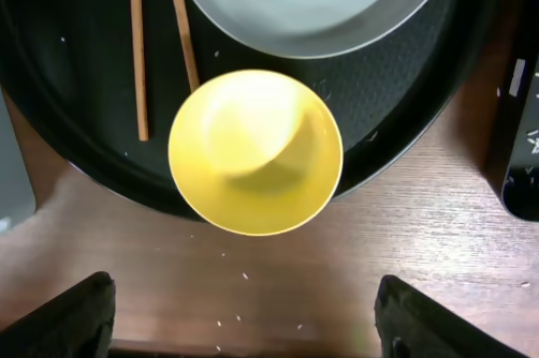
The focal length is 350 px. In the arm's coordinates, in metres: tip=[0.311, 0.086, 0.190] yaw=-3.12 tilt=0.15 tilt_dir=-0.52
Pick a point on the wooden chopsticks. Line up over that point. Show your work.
Wooden chopsticks: pixel (136, 58)
Going straight down, the gripper lands at: (275, 125)
Gap right in the picture ~ -0.107 m
Gap up in the picture ~ 0.049 m
Picture right, in the arm's axes = (cos(yaw), sin(yaw)) = (cos(-3.12), sin(-3.12)) = (-1.000, -0.022)
Picture up, in the arm's axes = (-sin(yaw), cos(yaw)) = (0.022, -1.000)
Move = gap right * picture right + gap up * picture up = -0.107 * (-1.000, -0.022) + 0.049 * (0.022, -1.000) = (0.108, -0.047) m
Target = tip + move = (0.311, 0.086) + (0.108, -0.047) = (0.419, 0.039) m
Distance to move = sqrt(0.108**2 + (-0.047)**2) = 0.118 m
Lined up to begin with (within 0.02 m)? 0.118 >= 0.02, so no
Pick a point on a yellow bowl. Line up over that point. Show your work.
Yellow bowl: pixel (256, 150)
Going straight down, the gripper lands at: (275, 125)
Gap right in the picture ~ -0.015 m
Gap up in the picture ~ -0.022 m
Picture right, in the arm's axes = (cos(yaw), sin(yaw)) = (cos(-3.12), sin(-3.12)) = (-1.000, -0.022)
Picture up, in the arm's axes = (-sin(yaw), cos(yaw)) = (0.022, -1.000)
Move = gap right * picture right + gap up * picture up = -0.015 * (-1.000, -0.022) + (-0.022) * (0.022, -1.000) = (0.015, 0.022) m
Target = tip + move = (0.311, 0.086) + (0.015, 0.022) = (0.326, 0.108) m
Distance to move = sqrt(0.015**2 + 0.022**2) = 0.027 m
Lined up to begin with (within 0.02 m)? 0.027 >= 0.02, so no
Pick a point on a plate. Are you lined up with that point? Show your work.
Plate: pixel (310, 10)
Going straight down, the gripper lands at: (275, 125)
Gap right in the picture ~ 0.022 m
Gap up in the picture ~ 0.083 m
Picture right, in the arm's axes = (cos(yaw), sin(yaw)) = (cos(-3.12), sin(-3.12)) = (-1.000, -0.022)
Picture up, in the arm's axes = (-sin(yaw), cos(yaw)) = (0.022, -1.000)
Move = gap right * picture right + gap up * picture up = 0.022 * (-1.000, -0.022) + 0.083 * (0.022, -1.000) = (-0.020, -0.083) m
Target = tip + move = (0.311, 0.086) + (-0.020, -0.083) = (0.291, 0.003) m
Distance to move = sqrt((-0.020)**2 + (-0.083)**2) = 0.085 m
Lined up (within 0.02 m)? 0.085 >= 0.02, so no
